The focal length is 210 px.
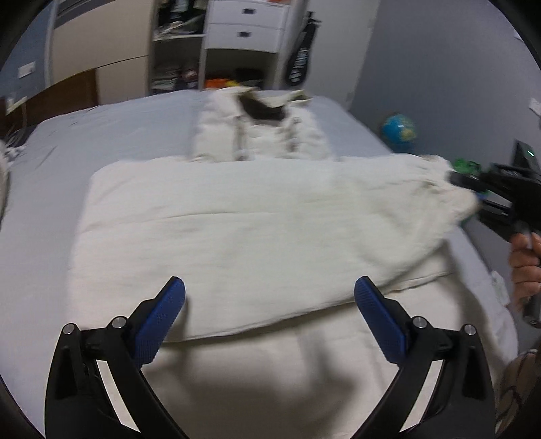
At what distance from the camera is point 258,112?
1.241 ft

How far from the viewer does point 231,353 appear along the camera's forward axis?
142mm

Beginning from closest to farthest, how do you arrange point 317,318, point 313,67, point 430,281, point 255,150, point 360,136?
point 317,318 < point 430,281 < point 255,150 < point 360,136 < point 313,67

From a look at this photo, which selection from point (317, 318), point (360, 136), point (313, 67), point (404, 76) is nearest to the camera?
point (317, 318)

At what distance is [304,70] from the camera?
1555mm

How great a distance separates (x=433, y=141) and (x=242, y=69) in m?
1.727

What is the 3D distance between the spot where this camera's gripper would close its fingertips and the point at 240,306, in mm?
33

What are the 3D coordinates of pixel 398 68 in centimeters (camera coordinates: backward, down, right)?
(-123.1, -139.8, 115.2)

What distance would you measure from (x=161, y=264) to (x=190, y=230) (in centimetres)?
3.6

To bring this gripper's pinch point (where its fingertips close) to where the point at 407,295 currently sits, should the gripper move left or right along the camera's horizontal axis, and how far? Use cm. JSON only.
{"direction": "right", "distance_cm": 16.3}

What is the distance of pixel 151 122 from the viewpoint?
1.508 ft

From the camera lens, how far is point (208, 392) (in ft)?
0.364

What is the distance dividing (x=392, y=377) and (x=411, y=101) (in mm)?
1924

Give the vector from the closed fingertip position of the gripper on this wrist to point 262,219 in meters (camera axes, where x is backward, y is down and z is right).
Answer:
(-0.048, -0.036, -0.007)

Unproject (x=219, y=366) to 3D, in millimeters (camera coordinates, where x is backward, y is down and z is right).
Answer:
(-131, 114, -40)

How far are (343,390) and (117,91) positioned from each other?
5.561 ft

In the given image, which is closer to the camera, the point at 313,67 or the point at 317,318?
the point at 317,318

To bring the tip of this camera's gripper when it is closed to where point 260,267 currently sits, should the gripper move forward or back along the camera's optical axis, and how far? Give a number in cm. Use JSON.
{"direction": "forward", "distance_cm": 2.4}

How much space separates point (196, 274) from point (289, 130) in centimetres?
28.4

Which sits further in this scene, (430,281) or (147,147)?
(147,147)

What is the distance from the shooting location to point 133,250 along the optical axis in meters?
0.138

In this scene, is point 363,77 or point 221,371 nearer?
point 221,371

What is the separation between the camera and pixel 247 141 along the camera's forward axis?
31.6 cm

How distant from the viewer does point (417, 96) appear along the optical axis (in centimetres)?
115.8

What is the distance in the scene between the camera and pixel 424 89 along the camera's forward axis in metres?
1.061

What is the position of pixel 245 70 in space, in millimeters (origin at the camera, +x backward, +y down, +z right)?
(-1507, -1366, -230)

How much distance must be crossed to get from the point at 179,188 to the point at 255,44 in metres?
1.452
